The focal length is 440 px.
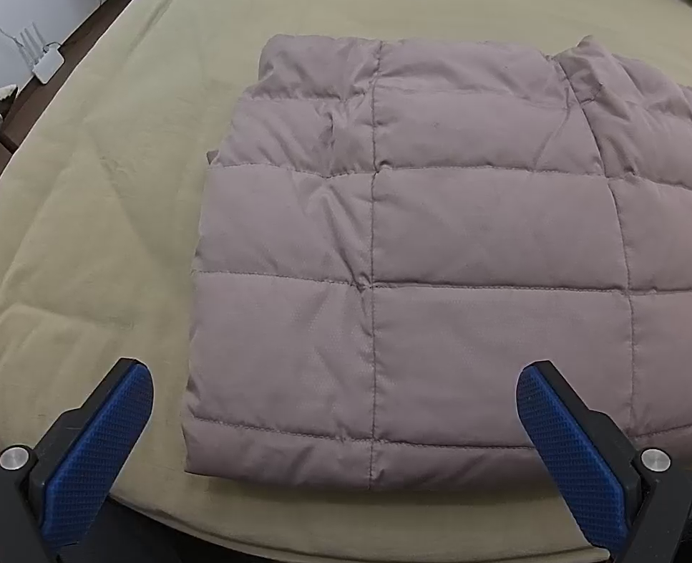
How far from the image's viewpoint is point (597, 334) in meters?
0.163

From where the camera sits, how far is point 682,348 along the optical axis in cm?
15.4

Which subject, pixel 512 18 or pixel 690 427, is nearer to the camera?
pixel 690 427

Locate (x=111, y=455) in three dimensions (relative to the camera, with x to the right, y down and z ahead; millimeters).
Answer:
(-50, 39, 81)

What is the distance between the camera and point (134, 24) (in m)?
0.398

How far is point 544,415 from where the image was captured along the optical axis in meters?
0.094

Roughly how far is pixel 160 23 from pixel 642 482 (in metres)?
0.521

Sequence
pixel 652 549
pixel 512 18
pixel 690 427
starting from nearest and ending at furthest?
pixel 652 549 < pixel 690 427 < pixel 512 18

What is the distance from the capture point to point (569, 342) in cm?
16.3

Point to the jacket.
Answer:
(461, 266)

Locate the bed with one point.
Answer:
(75, 223)

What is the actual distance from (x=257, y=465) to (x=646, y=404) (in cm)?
15.7

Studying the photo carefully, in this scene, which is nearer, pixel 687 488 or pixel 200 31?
pixel 687 488

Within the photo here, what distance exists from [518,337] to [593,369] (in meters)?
0.036

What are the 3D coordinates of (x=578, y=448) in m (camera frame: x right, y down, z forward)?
(0.047, 0.035, 0.077)

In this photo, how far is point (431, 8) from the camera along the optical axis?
0.362m

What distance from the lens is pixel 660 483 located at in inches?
2.30

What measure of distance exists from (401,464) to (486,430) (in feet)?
0.109

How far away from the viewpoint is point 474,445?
15.0cm
